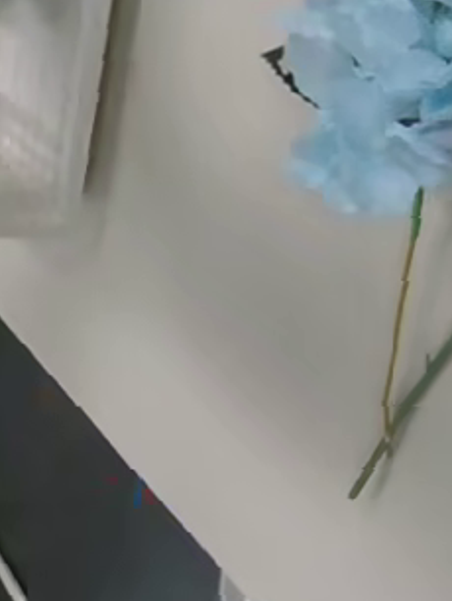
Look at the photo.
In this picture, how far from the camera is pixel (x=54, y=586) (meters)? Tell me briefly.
2.744 meters or so.

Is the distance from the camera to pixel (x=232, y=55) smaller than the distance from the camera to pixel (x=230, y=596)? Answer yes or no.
yes

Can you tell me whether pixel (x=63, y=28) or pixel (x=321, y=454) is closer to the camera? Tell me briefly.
Pixel (x=321, y=454) is closer to the camera.

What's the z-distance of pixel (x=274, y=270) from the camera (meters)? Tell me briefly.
The depth is 0.545 meters.

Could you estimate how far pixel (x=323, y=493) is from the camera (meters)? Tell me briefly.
About 0.532 meters from the camera.

